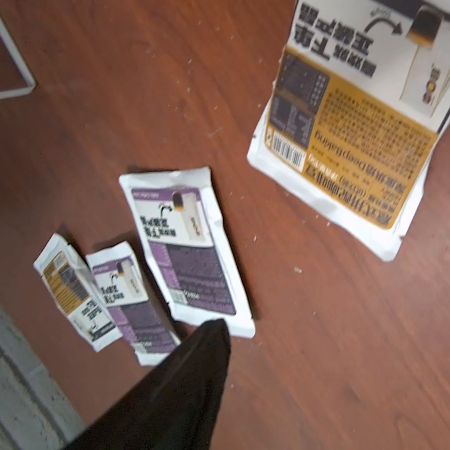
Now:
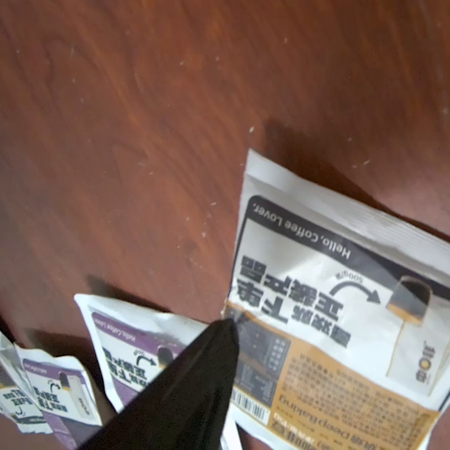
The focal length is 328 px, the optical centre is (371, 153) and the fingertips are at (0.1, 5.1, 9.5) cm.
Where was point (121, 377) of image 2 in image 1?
[153, 236]
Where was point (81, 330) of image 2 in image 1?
[128, 220]
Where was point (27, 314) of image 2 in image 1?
[93, 230]
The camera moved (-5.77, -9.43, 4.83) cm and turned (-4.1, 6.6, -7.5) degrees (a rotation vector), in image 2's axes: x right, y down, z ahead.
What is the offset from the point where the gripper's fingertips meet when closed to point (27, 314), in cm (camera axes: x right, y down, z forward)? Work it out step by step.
Same point in image 1: (93, 230)
Lens distortion: small
With the camera's turn undone = (93, 230) rotated by (4.1, -6.6, 7.5) degrees = (17, 170)
Shift in y = 170 - 314 = -144 px
Pixels from centre = 170 - 153 = 17 px
Depth = (focal length * move down - pixels from centre * move ahead) / shift = (328 * (-9.43) - 17 * 4.83) / (-144) = (-3093.04 - 82.11) / (-144) = -3175.15 / (-144) = 22.0 cm
Right of the camera ~ -23.2 cm
Down from the camera ~ 10.2 cm
Offset = (right, down, depth) - fingertips = (-23.2, 10.2, 22.0) - (0.1, 5.1, 9.5) = (-23.3, 5.1, 12.5) cm
Between the fingers? no
